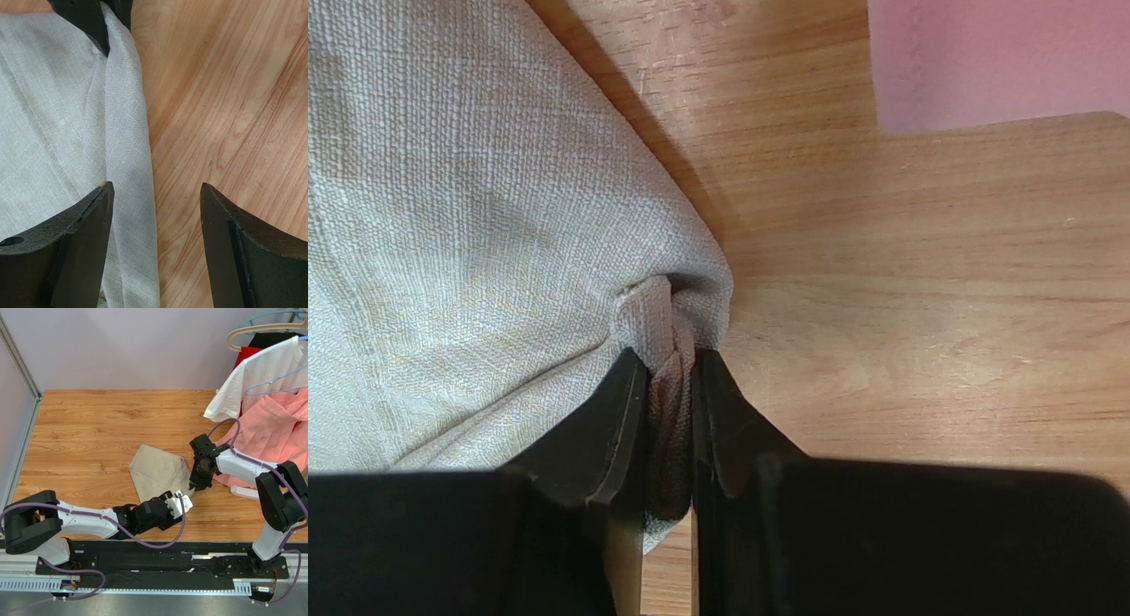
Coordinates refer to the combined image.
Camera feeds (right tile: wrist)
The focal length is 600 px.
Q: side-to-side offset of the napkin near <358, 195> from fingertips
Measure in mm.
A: 75 millimeters to the left
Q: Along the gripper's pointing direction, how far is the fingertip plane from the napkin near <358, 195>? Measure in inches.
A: About 1.1 inches
